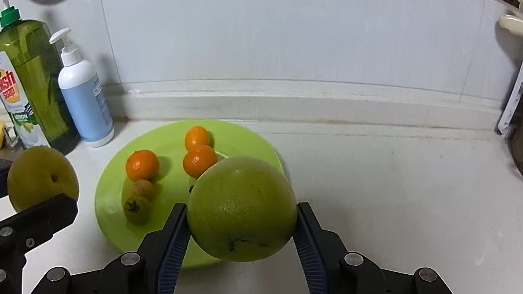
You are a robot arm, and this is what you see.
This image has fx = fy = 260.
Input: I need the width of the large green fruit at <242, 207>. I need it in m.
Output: 0.046
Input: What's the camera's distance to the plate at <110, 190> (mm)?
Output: 282
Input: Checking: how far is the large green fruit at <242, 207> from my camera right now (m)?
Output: 0.098
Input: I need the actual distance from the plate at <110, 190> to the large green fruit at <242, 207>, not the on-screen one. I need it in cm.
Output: 24.4
